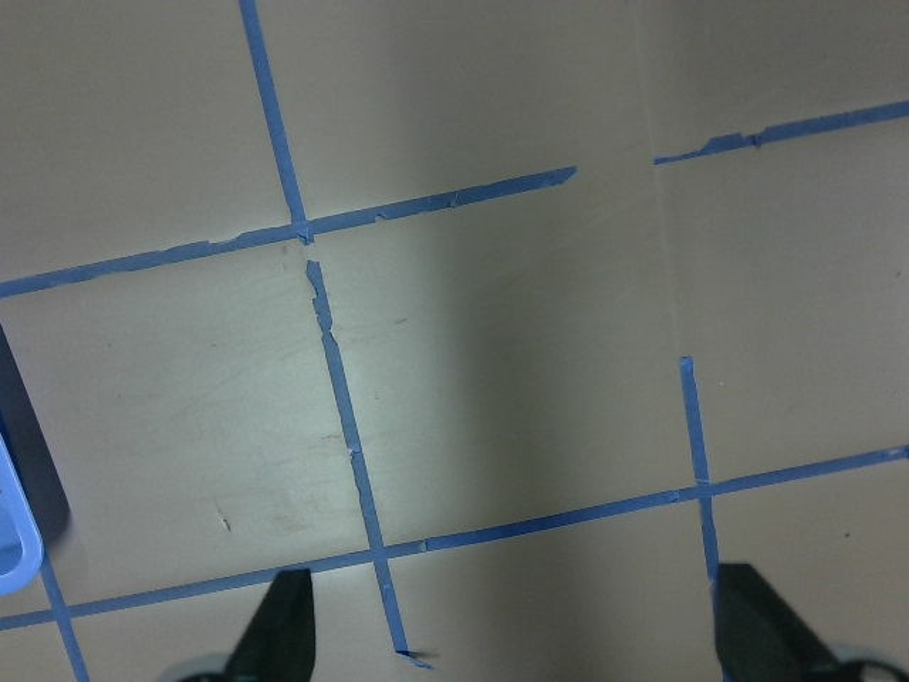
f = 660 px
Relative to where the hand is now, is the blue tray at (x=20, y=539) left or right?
left
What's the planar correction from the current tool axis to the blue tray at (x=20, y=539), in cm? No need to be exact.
left: 31 centimetres, down: 11 centimetres
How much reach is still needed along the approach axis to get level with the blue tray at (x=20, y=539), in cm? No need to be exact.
28 centimetres
